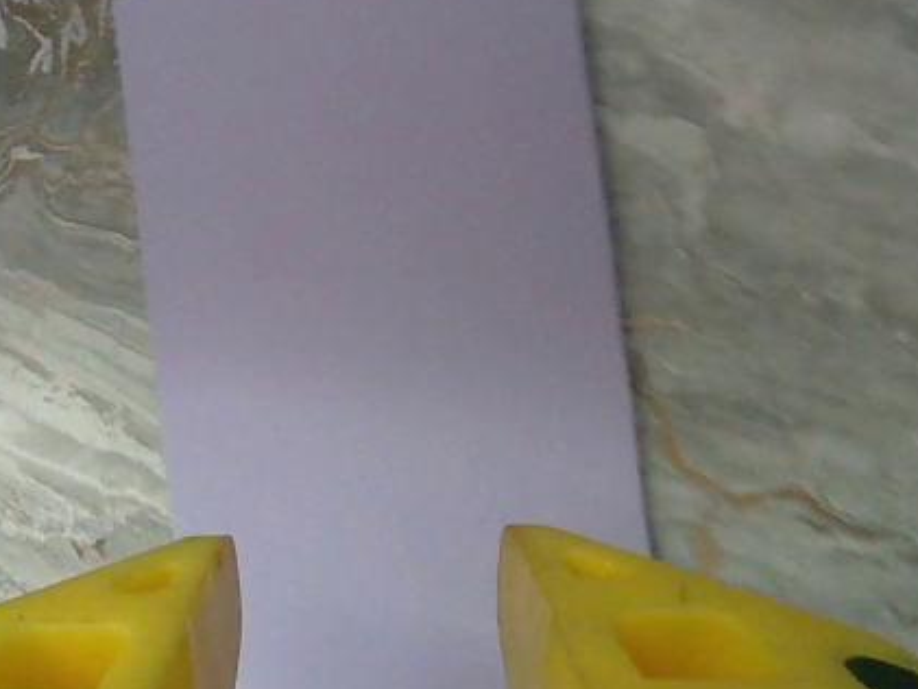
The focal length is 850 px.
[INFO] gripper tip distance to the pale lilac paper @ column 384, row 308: 0.06 m.
